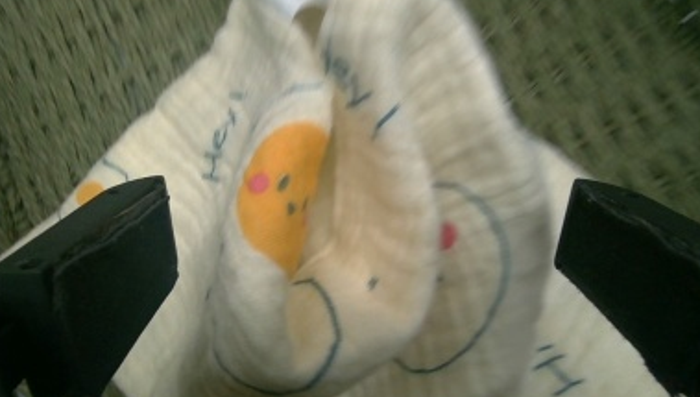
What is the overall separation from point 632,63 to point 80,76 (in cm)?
21.1

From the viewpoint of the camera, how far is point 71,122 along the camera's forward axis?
156mm

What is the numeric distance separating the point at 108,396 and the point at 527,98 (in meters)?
0.18

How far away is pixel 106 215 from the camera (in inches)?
2.86

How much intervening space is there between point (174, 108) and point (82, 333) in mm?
106

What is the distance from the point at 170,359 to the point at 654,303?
0.13 metres

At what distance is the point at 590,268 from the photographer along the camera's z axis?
0.09 meters

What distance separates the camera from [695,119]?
0.14 meters

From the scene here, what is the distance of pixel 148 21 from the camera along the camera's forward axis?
0.522 ft

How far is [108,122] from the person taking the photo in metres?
0.15

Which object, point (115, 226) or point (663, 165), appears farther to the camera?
point (663, 165)

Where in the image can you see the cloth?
(355, 229)

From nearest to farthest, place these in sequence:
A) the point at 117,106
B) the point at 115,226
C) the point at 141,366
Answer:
the point at 115,226, the point at 141,366, the point at 117,106

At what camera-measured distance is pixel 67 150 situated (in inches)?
6.08

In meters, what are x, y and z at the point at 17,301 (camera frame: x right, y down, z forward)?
(-0.048, 0.015, 0.056)

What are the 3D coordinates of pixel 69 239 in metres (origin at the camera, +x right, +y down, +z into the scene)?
(-0.046, 0.007, 0.064)

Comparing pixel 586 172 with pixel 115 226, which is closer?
pixel 115 226

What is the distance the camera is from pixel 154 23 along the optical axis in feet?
0.52
